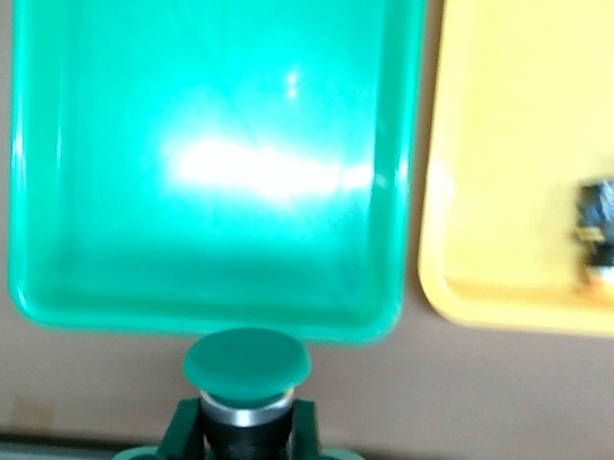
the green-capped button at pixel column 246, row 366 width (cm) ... 3.9
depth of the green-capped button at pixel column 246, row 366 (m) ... 0.149
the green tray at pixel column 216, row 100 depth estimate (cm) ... 32.3
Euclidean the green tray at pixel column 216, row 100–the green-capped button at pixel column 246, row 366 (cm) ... 22.3
